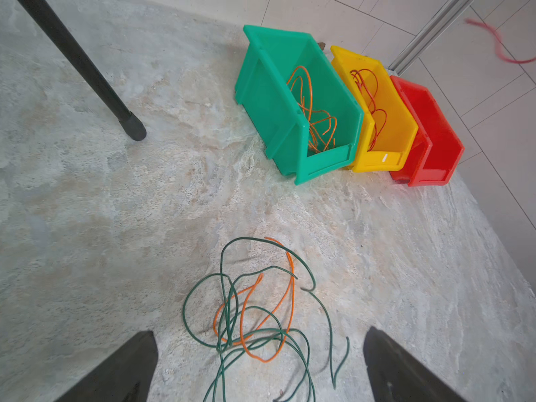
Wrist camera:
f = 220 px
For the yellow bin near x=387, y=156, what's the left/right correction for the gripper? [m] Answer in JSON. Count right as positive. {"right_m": 0.199}
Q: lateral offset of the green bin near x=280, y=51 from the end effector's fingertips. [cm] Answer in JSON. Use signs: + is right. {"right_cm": 2.6}
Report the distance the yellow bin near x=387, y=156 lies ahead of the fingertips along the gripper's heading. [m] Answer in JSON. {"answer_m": 0.288}
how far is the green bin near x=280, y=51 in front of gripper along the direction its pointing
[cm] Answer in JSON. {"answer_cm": 30.9}
